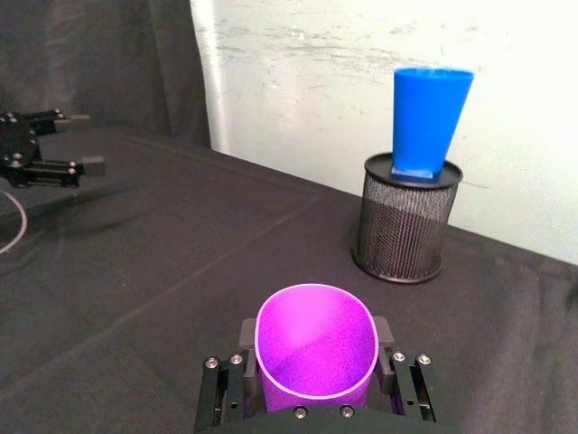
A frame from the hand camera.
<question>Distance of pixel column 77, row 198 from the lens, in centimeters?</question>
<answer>roughly 48.3 centimeters</answer>
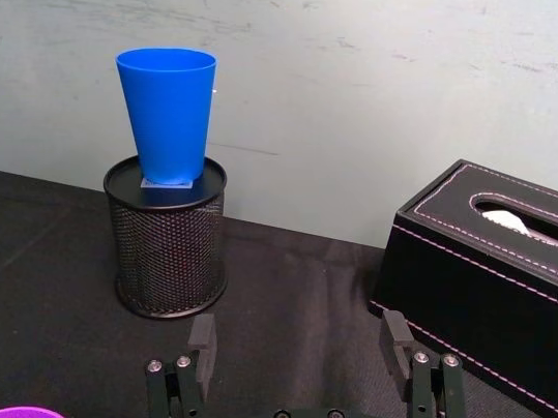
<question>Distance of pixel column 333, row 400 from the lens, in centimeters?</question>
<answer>roughly 26.0 centimeters</answer>
